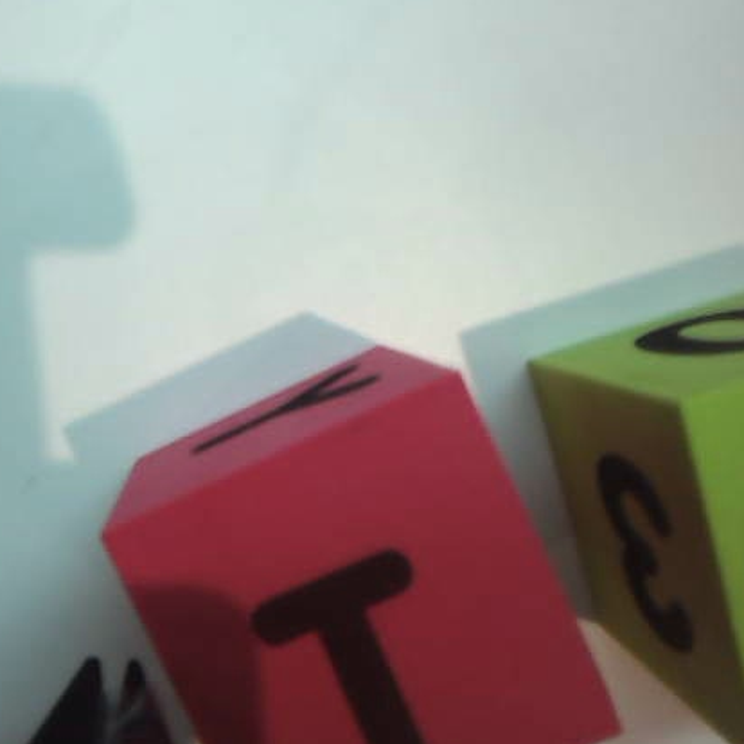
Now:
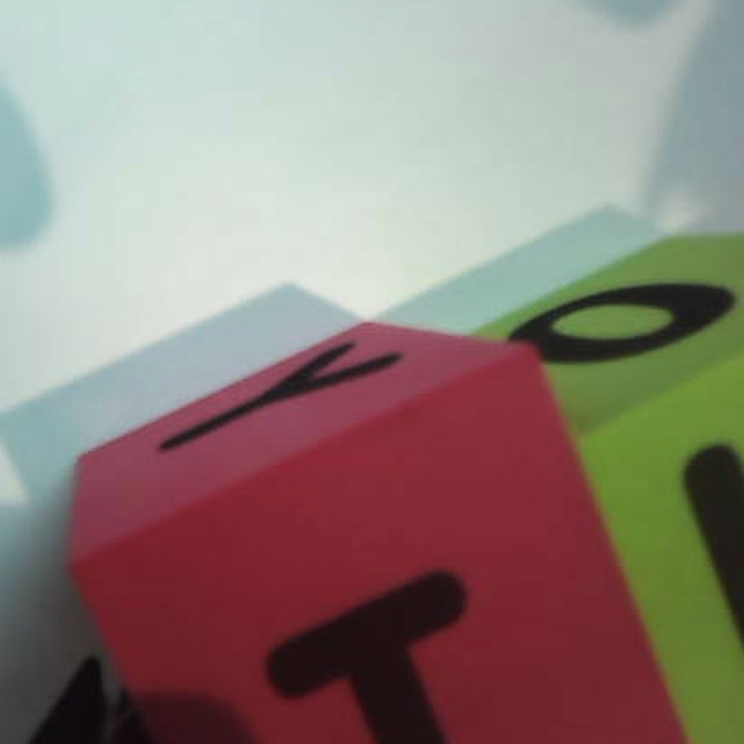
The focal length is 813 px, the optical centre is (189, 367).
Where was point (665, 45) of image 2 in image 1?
out of view
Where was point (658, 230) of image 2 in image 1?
out of view
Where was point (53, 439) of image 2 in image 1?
hidden
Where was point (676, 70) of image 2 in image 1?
out of view
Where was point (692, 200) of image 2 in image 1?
out of view
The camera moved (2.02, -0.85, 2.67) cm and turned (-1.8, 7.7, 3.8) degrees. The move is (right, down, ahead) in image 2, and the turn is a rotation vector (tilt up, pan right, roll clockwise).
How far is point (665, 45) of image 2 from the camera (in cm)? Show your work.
In image 1: out of view, so can't triangulate
Estimated depth ≈ 13.0 cm
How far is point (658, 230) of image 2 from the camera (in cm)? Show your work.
In image 1: out of view, so can't triangulate
Estimated depth ≈ 13.3 cm
